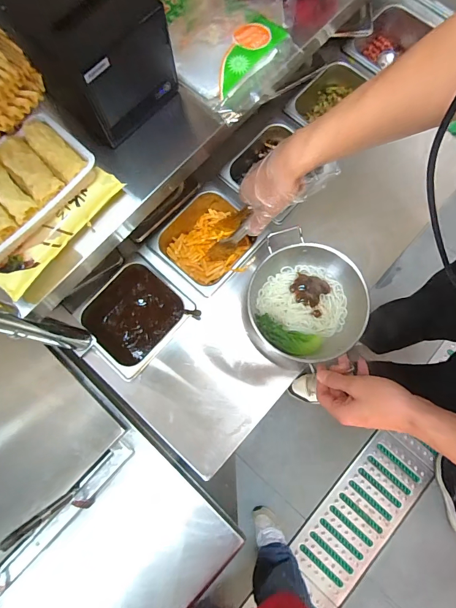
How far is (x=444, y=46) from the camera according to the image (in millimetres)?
307

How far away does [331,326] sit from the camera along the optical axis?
0.586m

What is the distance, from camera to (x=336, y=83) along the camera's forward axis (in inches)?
28.79

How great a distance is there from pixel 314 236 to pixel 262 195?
0.186 metres

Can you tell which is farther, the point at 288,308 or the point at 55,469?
the point at 55,469

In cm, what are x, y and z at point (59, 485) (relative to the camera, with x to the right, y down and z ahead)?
(-54.7, 58.9, 113.3)

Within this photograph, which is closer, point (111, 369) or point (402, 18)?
point (111, 369)

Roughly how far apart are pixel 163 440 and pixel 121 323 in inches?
9.20

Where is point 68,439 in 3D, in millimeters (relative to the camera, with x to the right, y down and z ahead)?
(-559, 475, 1220)

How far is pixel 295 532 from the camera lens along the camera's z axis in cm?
120.2

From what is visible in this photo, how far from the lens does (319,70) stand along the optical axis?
0.682 m

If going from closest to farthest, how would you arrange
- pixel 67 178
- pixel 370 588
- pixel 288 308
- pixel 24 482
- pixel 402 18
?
pixel 67 178 < pixel 288 308 < pixel 402 18 < pixel 24 482 < pixel 370 588

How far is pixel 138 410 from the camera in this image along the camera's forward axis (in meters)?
0.578

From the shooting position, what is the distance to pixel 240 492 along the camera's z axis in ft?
4.123

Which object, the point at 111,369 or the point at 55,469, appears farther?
the point at 55,469

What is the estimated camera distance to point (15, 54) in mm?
350

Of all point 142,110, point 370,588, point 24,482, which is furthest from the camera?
point 370,588

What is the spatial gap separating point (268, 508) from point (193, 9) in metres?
1.373

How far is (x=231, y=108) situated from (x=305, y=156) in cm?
12.9

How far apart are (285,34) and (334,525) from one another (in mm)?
1403

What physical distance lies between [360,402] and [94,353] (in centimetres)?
43.1

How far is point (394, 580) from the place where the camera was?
1248mm

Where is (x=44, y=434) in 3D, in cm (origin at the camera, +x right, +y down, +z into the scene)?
(-62.6, 44.4, 118.9)
